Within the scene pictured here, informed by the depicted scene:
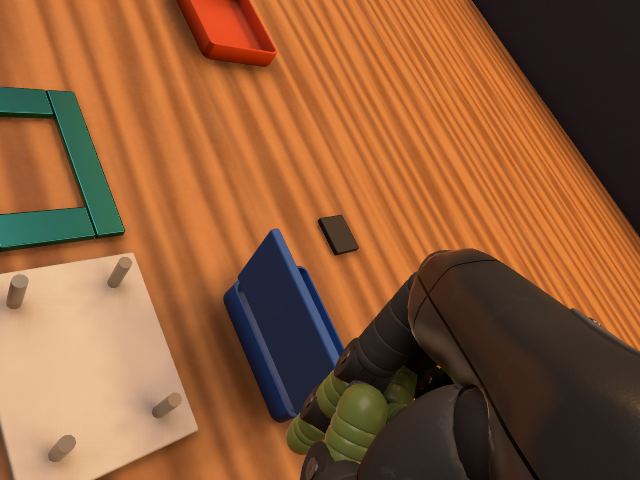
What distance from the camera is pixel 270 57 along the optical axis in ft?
2.138

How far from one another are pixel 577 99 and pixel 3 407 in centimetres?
149.1

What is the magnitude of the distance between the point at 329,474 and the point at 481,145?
94.0 centimetres

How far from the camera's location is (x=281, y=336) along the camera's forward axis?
368 millimetres

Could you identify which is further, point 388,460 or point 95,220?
point 95,220

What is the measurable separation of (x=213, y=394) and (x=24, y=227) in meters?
0.201

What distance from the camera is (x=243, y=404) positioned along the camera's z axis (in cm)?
40.2

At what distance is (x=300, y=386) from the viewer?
1.184 ft

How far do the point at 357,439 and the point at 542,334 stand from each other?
7.1cm

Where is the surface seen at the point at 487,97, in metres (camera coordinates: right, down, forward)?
(0.410, -0.349, 1.139)

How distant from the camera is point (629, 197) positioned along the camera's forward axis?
1.279 metres

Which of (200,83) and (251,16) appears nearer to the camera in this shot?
(200,83)

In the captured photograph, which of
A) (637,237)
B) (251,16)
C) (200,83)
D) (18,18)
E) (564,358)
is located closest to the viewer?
(564,358)

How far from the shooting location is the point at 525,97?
1318mm

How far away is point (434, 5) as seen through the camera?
1264 millimetres

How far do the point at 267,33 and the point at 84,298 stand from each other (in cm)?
46.8

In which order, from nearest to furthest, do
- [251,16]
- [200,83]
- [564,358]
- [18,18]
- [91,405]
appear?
[564,358] < [91,405] < [18,18] < [200,83] < [251,16]

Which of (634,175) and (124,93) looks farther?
(634,175)

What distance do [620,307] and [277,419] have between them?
86.5cm

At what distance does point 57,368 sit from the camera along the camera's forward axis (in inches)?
12.95

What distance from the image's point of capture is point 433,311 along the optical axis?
0.119 meters

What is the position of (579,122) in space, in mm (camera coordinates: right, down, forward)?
(747, -338, 1340)

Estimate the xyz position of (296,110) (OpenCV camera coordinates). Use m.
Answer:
(-0.033, -0.184, 0.660)
